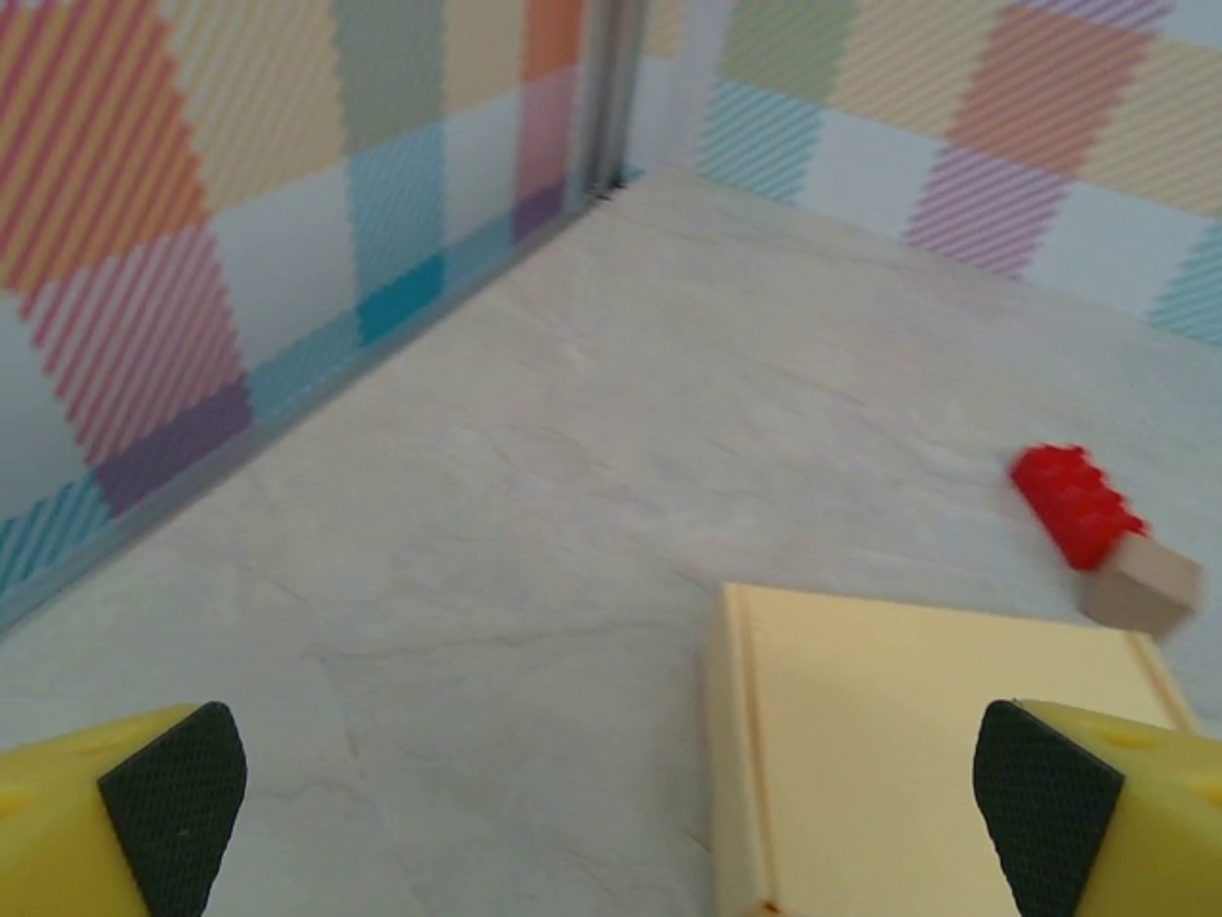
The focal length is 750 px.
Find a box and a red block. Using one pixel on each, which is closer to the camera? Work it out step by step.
Box: pixel (846, 702), depth ≈ 22.5 cm
Red block: pixel (1083, 514), depth ≈ 33.8 cm
Depths: 22.5 < 33.8
Closer: box
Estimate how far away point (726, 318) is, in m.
0.455
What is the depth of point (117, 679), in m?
0.246
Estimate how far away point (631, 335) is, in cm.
42.9
